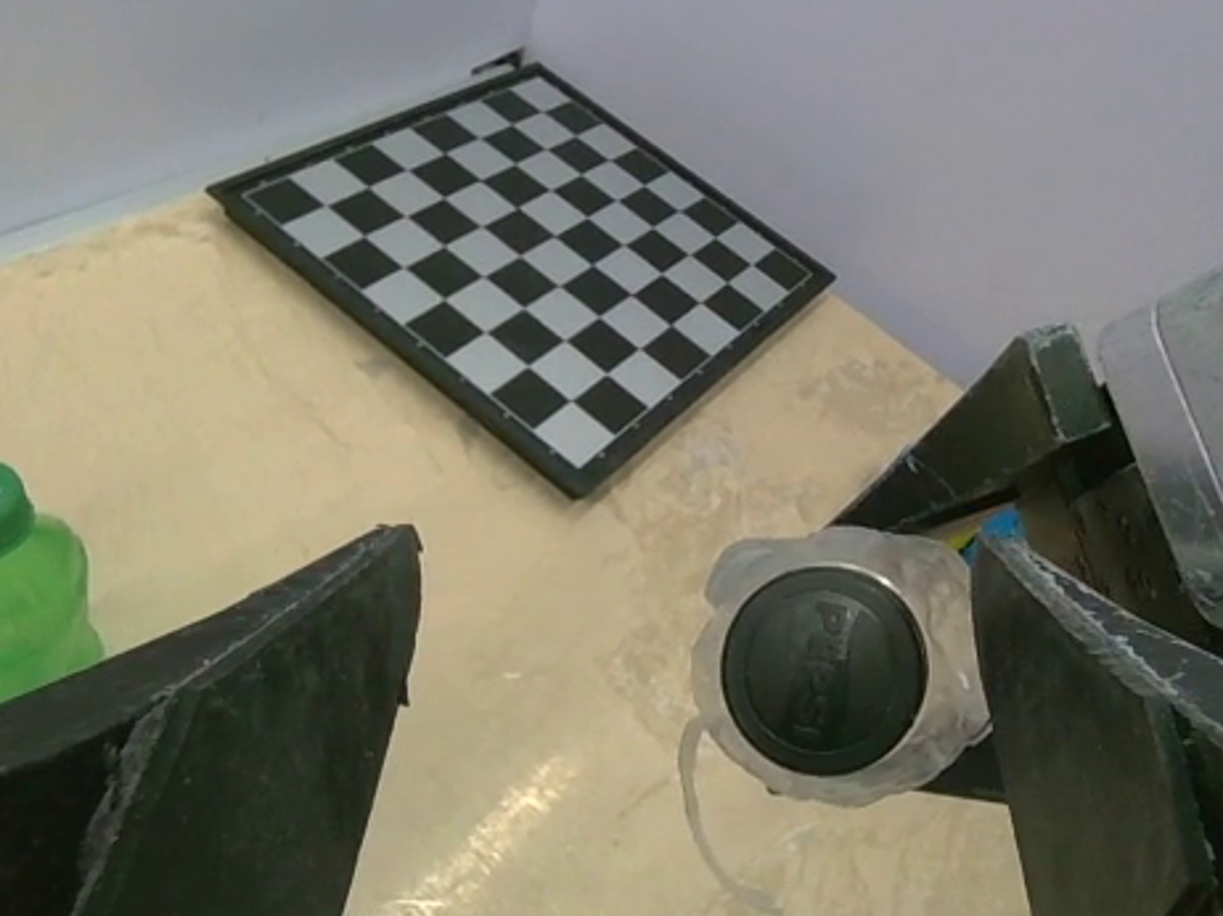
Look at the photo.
Question: Sliding the black cap at [824, 657] straight sideways out of the frame, which way is the shorter trip, right or left?
(A) right (B) left
Answer: (A) right

Question: Turn this picture through a full turn: is the black cap at [824, 657] then on the right or left of it?
(A) left (B) right
Answer: (B) right

